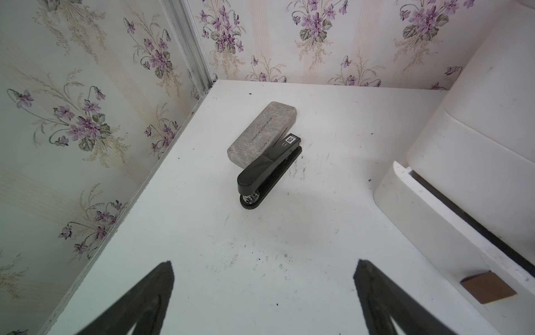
<question>What advance is still needed to bring the fingertips level with the grey case near column 257, row 130 in centimetres? Return JSON.</question>
<answer>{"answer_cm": 29.4}</answer>
<question>For this image, determine the depth of the stapler near column 266, row 170. In centimetres, please. Return JSON.</question>
<answer>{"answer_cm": 29.2}</answer>
<question>Determine whether the grey case near column 257, row 130 is positioned to the right of the gripper in the frame. Return JSON.</question>
<answer>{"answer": false}</answer>
